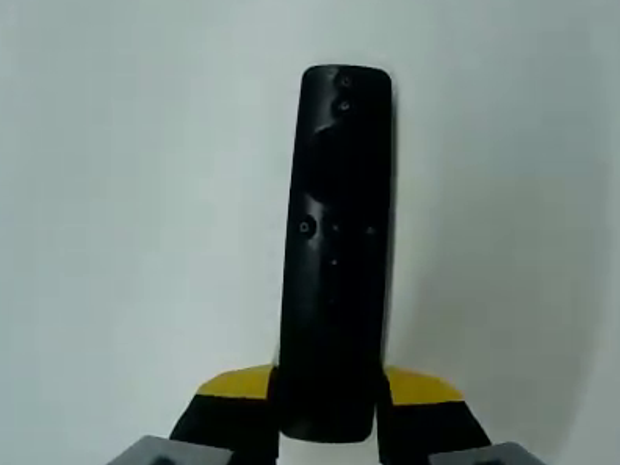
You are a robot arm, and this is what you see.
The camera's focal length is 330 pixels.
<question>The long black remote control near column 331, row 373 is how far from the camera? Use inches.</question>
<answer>4.1 in</answer>
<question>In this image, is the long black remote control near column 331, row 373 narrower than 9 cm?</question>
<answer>yes</answer>
